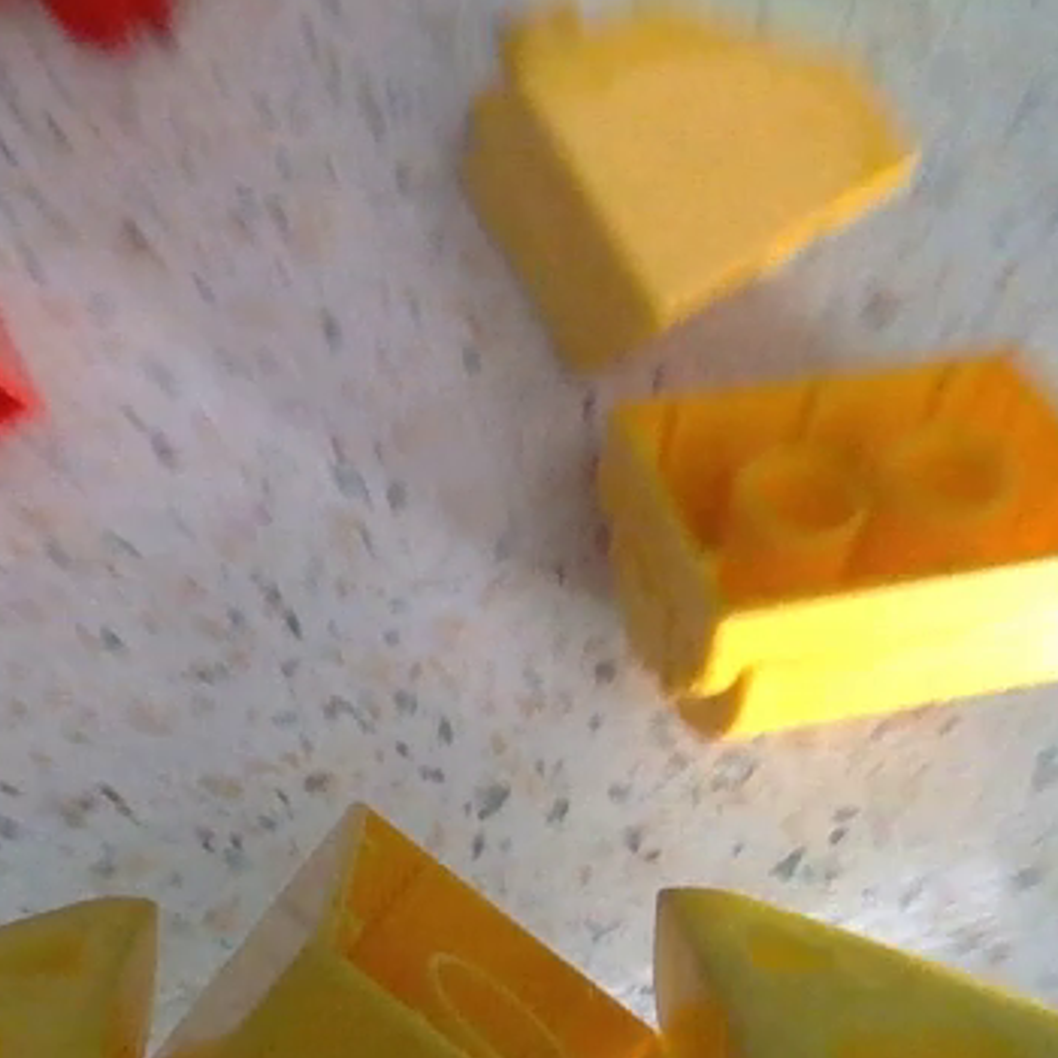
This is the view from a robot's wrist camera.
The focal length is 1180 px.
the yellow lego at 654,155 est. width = 3.8cm
